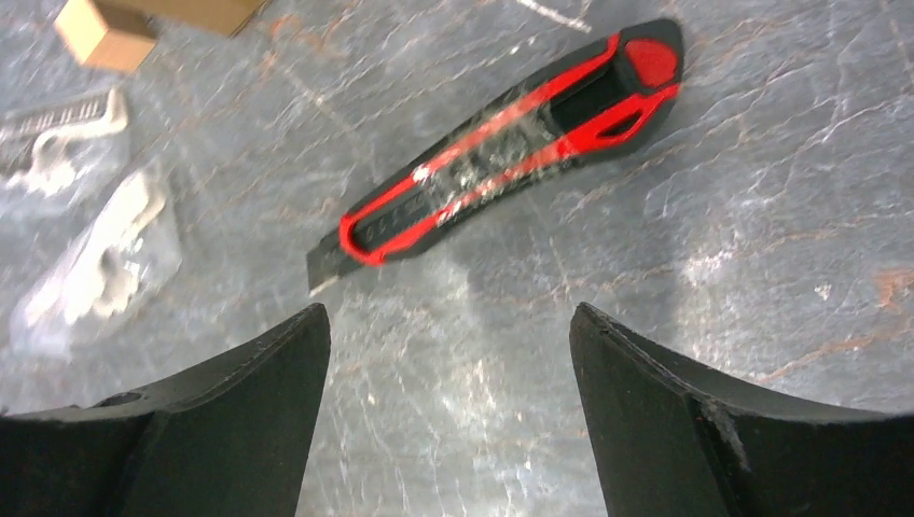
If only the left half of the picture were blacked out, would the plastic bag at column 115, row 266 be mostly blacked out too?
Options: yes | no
yes
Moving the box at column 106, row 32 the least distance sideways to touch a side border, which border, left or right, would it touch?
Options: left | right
left
